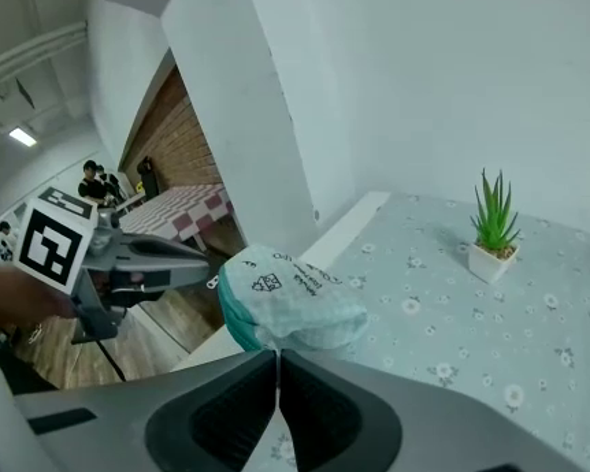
> Which of point (x=174, y=111) and point (x=422, y=360) is the camera farther from?
Point (x=174, y=111)
> distance camera point (x=423, y=311)
(in inches)
9 in
> Are the camera and point (x=364, y=204) separated by more than 10 in?
Yes
> Estimate how far from the lens point (x=430, y=346) is. (in inches)
7 in
> distance from camera to point (x=212, y=163)? (in inches)
43 in
> Depth estimate for point (x=204, y=171), please. (in inches)
48 in
> Could you tell me how far apart point (x=204, y=171) and point (x=422, y=360) really are? (in inches)
54 in
> Say how far point (x=174, y=111) is from point (x=430, y=346). (in inches)
59 in
